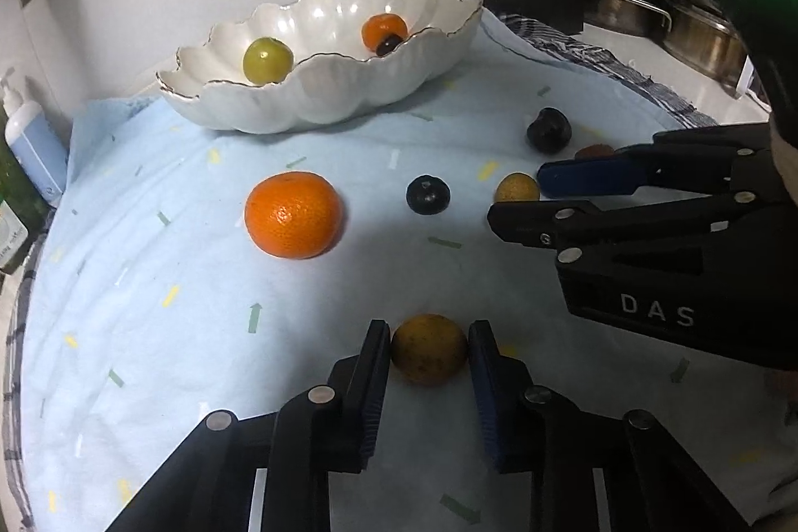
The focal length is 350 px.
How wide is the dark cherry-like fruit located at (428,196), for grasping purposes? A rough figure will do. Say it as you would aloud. Twenty-two millimetres.
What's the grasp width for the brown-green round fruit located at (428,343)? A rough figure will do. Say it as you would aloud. Twenty-five millimetres.
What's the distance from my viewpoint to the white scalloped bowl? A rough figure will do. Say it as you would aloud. One hundred seventy millimetres.
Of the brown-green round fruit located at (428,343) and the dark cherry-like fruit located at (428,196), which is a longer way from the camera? The dark cherry-like fruit.
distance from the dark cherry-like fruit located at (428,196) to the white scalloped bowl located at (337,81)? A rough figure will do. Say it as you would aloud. Eighty-two millimetres.
